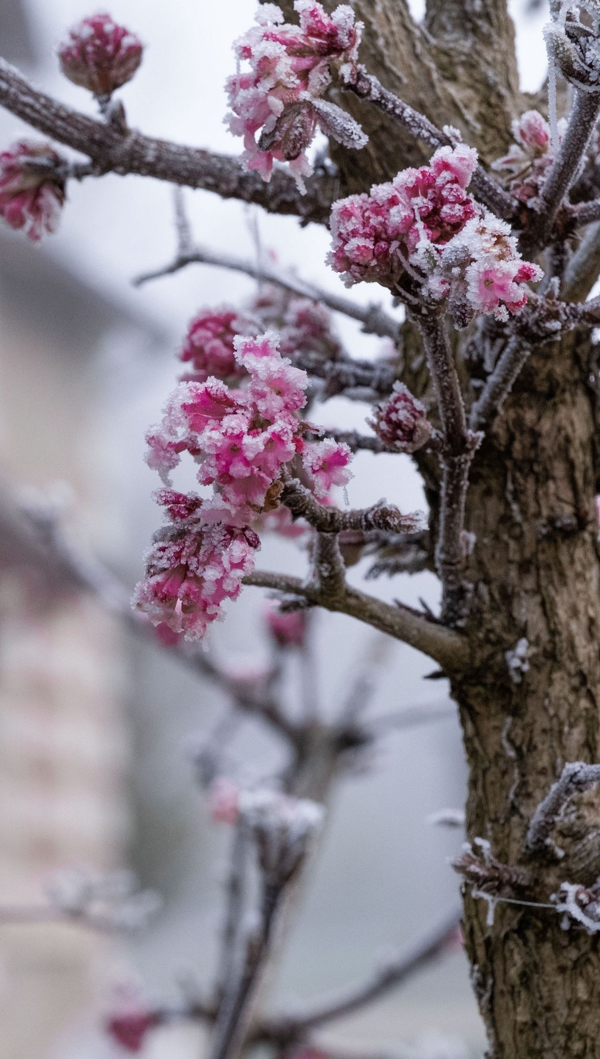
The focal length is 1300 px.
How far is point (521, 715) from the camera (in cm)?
30.2
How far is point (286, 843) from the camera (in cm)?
44.2
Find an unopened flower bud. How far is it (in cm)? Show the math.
Location: (99, 54)
Edges: (58, 56), (141, 53)
Size in the image = sqrt((141 - 58)^2 + (56 - 53)^2) = 83 px
Real size: about 2.0 cm
Depth = focal length * real size / size in the image = 1300 * 2.0 / 83 = 31.3 cm
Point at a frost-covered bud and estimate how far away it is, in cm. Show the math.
Location: (279, 830)
Edges: (272, 790), (289, 878)
Size in the image = sqrt((289 - 272)^2 + (878 - 790)^2) = 90 px
Real size: about 3.0 cm
Depth = focal length * real size / size in the image = 1300 * 3.0 / 90 = 43.3 cm
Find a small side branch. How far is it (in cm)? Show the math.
Location: (286, 282)
Edges: (136, 278), (400, 324)
Size in the image = sqrt((400 - 136)^2 + (324 - 278)^2) = 268 px
Real size: about 6.9 cm
Depth = focal length * real size / size in the image = 1300 * 6.9 / 268 = 33.5 cm
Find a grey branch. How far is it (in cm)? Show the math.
Location: (450, 464)
Edges: (439, 316), (458, 623)
Size in the image = sqrt((458 - 439)^2 + (623 - 316)^2) = 308 px
Real size: about 6.5 cm
Depth = focal length * real size / size in the image = 1300 * 6.5 / 308 = 27.4 cm
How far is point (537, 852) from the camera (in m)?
0.290
